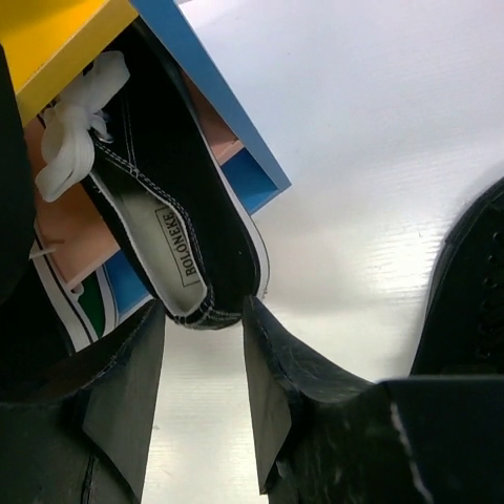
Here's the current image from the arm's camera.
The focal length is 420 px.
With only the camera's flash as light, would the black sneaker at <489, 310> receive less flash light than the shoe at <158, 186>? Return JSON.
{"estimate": "yes"}
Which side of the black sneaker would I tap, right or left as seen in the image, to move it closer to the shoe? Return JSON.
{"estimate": "right"}
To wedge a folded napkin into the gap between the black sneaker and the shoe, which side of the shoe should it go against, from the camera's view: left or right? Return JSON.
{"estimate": "right"}
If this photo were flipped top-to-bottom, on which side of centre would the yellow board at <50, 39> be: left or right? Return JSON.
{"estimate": "left"}
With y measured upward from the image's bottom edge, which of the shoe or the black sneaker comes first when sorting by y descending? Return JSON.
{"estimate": "the shoe"}
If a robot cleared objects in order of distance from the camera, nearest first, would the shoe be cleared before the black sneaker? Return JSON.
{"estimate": "yes"}
